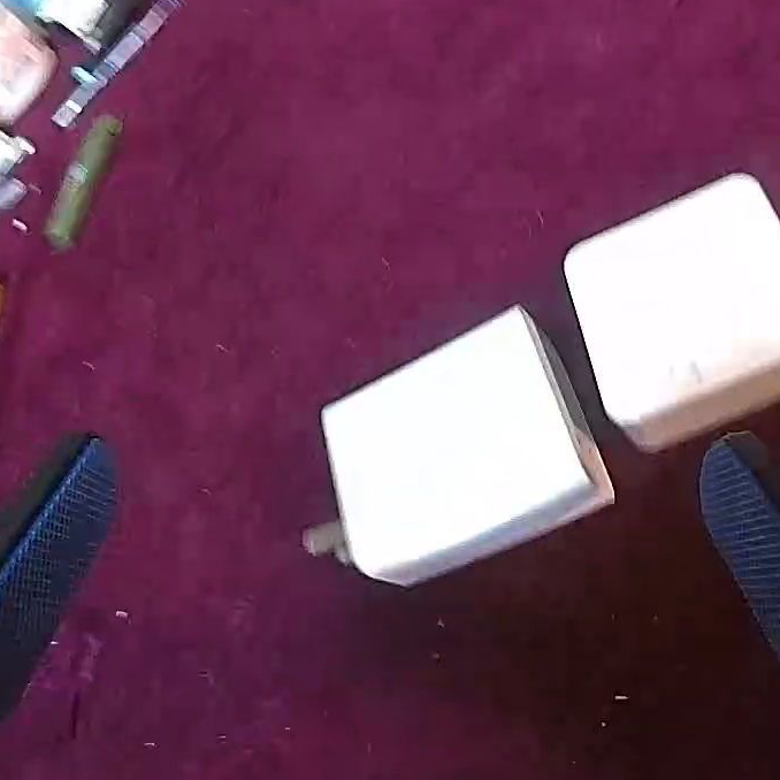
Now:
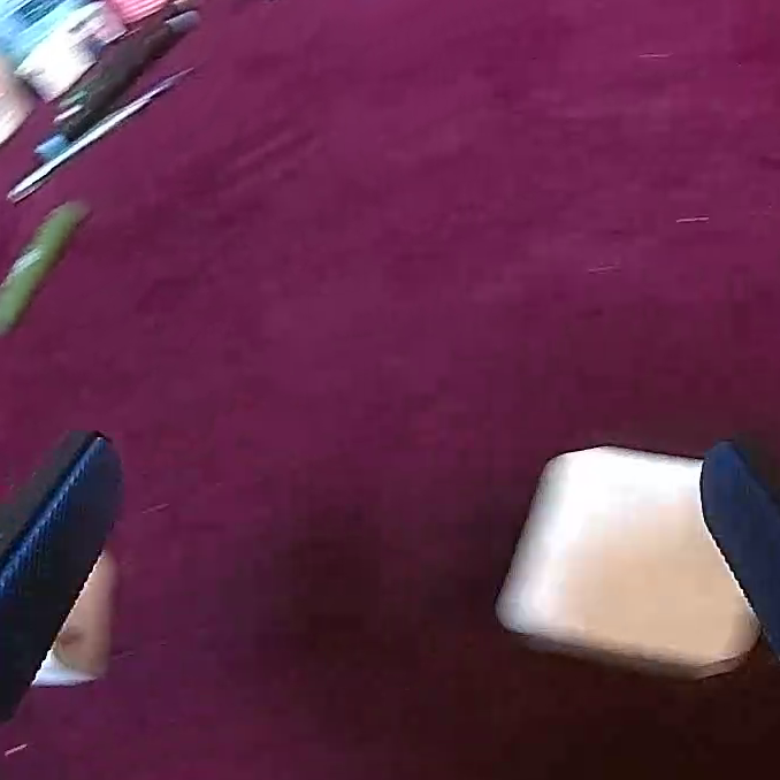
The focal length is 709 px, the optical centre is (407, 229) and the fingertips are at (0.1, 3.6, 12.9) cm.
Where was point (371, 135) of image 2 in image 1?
out of view
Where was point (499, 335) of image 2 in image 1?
[510, 128]
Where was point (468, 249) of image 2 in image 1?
[472, 61]
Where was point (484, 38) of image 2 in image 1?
out of view
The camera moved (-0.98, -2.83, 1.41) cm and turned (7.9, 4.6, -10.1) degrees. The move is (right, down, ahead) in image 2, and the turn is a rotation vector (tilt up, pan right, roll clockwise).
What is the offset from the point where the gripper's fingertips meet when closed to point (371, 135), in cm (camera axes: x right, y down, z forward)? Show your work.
In image 1: out of view, so can't triangulate
Estimated depth ~ 31.4 cm
Right of the camera = (x - centre x) * depth / focal length = (371 - 407) * 31.4 / 709 = -1.6 cm
Down from the camera = (y - centre y) * depth / focal length = (135 - 229) * 31.4 / 709 = -4.2 cm
Offset = (right, down, depth) - fingertips = (-1.6, -4.2, 31.4) - (0.1, 3.6, 12.9) = (-1.7, -7.8, 18.5) cm
Would the fingertips close on that exact spot? no
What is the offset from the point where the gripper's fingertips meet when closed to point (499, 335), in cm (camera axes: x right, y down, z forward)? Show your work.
In image 1: (510, 128)
Lens distortion: small
Without the rotation = (510, 128) rotated by (-7.9, -4.6, 10.1) degrees = (459, 241)
Shift in y = 241 - 335 = -94 px
Pixels from centre = 241 - 229 = 12 px
Depth = (focal length * move down - pixels from centre * move ahead) / shift = (709 * (-2.83) - 12 * 1.41) / (-94) = (-2006.47 - 16.92) / (-94) = -2023.39 / (-94) = 21.5 cm
Right of the camera = (x - centre x) * depth / focal length = (499 - 407) * 21.5 / 709 = 2.8 cm
Down from the camera = (y - centre y) * depth / focal length = (335 - 229) * 21.5 / 709 = 3.2 cm
Offset = (right, down, depth) - fingertips = (2.8, 3.2, 21.5) - (0.1, 3.6, 12.9) = (2.7, -0.4, 8.6) cm
Would the fingertips close on that exact spot? no
